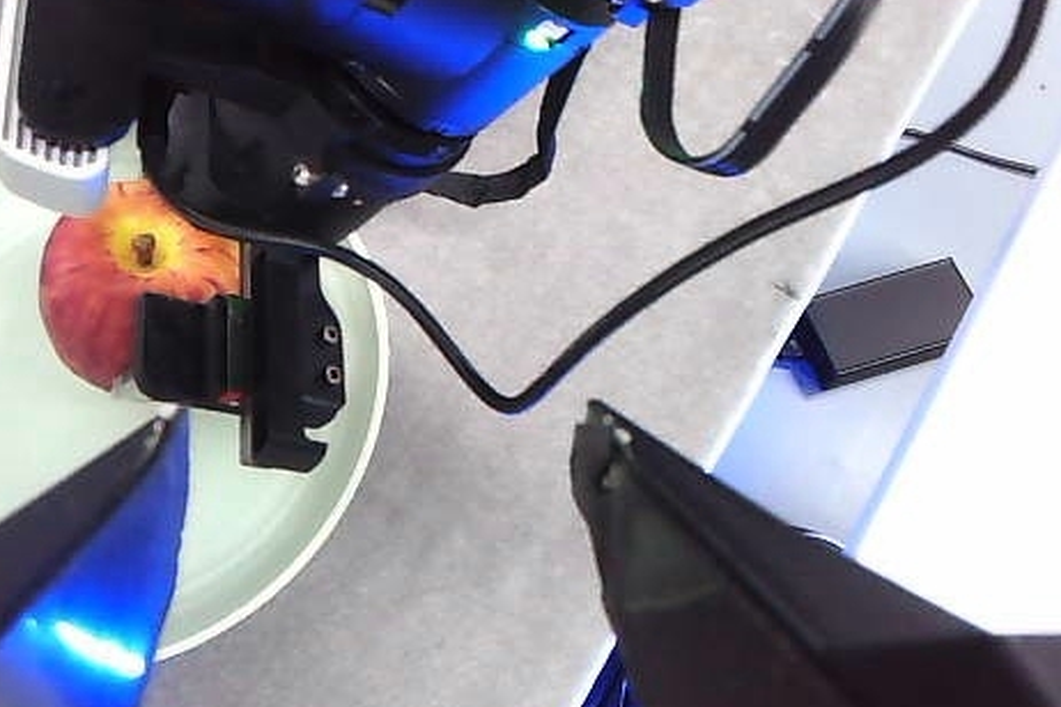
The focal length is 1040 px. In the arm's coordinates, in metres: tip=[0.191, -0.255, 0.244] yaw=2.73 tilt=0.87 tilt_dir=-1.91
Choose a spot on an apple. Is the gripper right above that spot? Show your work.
Apple: at (125, 251)
Where the gripper would land: (445, 665)
Offset right in the image: about -0.093 m
Offset up in the image: about 0.110 m
Image right, in the arm's axes = (cos(yaw), sin(yaw)) = (cos(2.73), sin(2.73)) = (-0.916, 0.400)
Image up, in the arm's axes = (-sin(yaw), cos(yaw)) = (-0.400, -0.916)
Move = offset right * image right + offset up * image up = -0.093 * (-0.916, 0.400) + 0.110 * (-0.400, -0.916) = (0.041, -0.138) m
Target = tip + move = (0.191, -0.255) + (0.041, -0.138) = (0.232, -0.393) m
Length of the move = sqrt(0.041^2 + (-0.138)^2) = 0.144 m
Lined up (within 0.02 m)? 0.144 >= 0.02, so no
